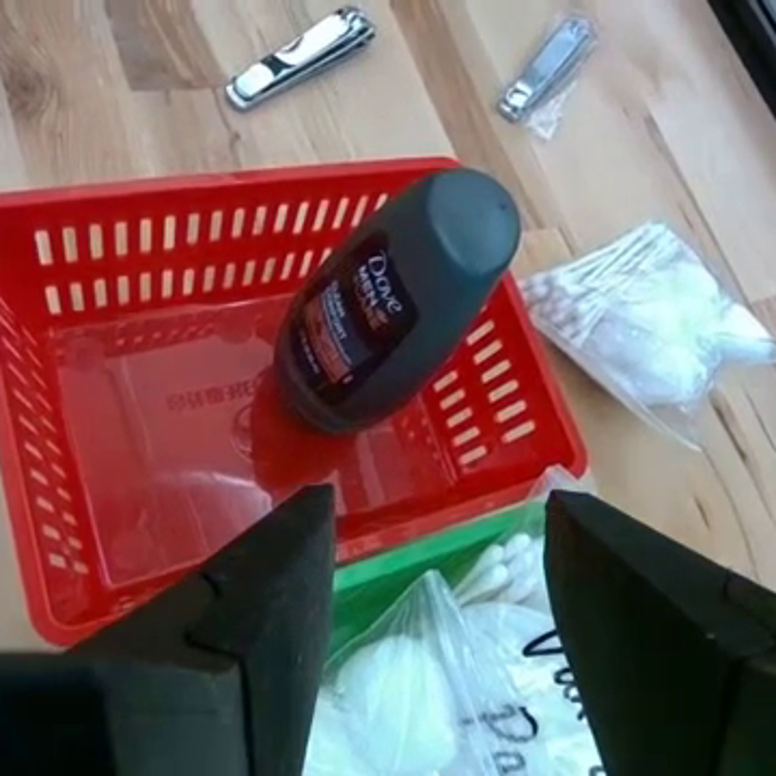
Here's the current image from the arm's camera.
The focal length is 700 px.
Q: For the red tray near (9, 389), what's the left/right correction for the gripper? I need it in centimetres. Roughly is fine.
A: Left by 10 centimetres
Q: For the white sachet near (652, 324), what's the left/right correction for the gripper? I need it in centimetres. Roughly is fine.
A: Right by 10 centimetres
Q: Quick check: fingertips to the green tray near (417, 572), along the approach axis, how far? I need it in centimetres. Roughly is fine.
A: 6 centimetres
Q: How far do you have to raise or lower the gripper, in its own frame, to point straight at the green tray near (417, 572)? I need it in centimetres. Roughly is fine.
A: Down by 5 centimetres
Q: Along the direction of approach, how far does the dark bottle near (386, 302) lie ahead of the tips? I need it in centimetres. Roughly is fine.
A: 7 centimetres
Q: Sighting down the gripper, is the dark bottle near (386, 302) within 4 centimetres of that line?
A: Yep
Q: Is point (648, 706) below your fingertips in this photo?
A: Yep
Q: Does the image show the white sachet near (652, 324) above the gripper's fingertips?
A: Yep
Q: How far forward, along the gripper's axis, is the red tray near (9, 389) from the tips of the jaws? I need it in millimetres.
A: 60 millimetres
